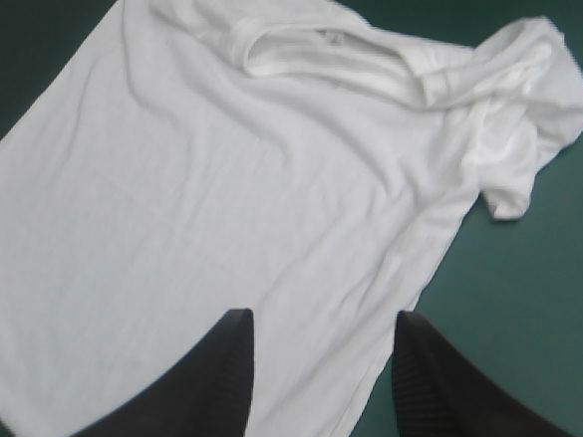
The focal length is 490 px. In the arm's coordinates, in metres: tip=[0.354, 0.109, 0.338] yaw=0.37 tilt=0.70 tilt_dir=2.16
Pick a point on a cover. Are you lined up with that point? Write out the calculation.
Cover: pixel (269, 209)
Spot straight below the gripper: (377, 366)
Offset right in the picture ≈ -0.090 m
Offset up in the picture ≈ 0.127 m
Picture right, in the arm's axes = (cos(yaw), sin(yaw)) = (cos(0.37), sin(0.37)) = (0.932, 0.362)
Picture up, in the arm's axes = (-sin(yaw), cos(yaw)) = (-0.362, 0.932)
Move = offset right × picture right + offset up × picture up = -0.090 × (0.932, 0.362) + 0.127 × (-0.362, 0.932) = (-0.130, 0.086) m
Target = tip + move = (0.354, 0.109) + (-0.130, 0.086) = (0.224, 0.195) m
Length of the move = √((-0.130)² + 0.086²) = 0.156 m
Lined up (within 0.02 m)? 0.156 ≥ 0.02, so no
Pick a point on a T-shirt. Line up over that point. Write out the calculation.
T-shirt: pixel (228, 169)
Spot straight below the gripper: (377, 366)
Offset right in the picture ≈ -0.130 m
Offset up in the picture ≈ 0.167 m
Picture right, in the arm's axes = (cos(yaw), sin(yaw)) = (cos(0.37), sin(0.37)) = (0.932, 0.362)
Picture up, in the arm's axes = (-sin(yaw), cos(yaw)) = (-0.362, 0.932)
Move = offset right × picture right + offset up × picture up = -0.130 × (0.932, 0.362) + 0.167 × (-0.362, 0.932) = (-0.182, 0.109) m
Target = tip + move = (0.354, 0.109) + (-0.182, 0.109) = (0.172, 0.218) m
Length of the move = √((-0.182)² + 0.109²) = 0.212 m
Lined up before the move (within 0.02 m)? 0.212 ≥ 0.02, so no
